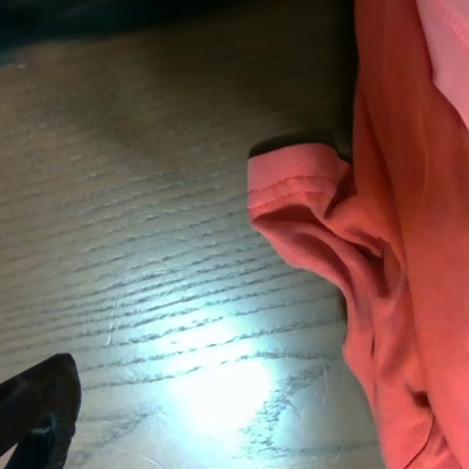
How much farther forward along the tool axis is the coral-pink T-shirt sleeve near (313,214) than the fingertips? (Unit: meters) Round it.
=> Roughly 0.08 meters ahead of the tips.
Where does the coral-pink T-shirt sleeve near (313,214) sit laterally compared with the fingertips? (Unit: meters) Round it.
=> I'd say 0.01 meters to the right.
